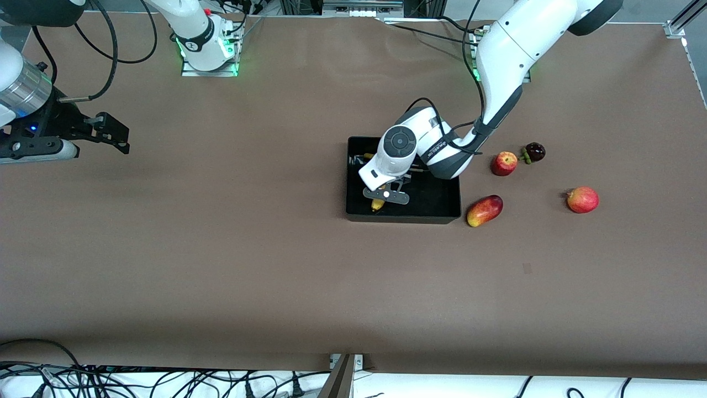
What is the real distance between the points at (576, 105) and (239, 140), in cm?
113.4
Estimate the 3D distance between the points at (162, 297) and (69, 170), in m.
0.528
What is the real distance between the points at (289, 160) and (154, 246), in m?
0.474
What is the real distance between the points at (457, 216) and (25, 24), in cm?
97.5
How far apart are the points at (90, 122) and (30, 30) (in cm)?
117.0
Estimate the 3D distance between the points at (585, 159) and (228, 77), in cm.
122.2
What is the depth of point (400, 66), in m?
1.260
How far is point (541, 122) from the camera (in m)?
1.197
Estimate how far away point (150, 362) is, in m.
0.960
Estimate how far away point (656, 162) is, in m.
1.151
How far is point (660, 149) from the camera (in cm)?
117.1
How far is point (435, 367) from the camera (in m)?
0.962
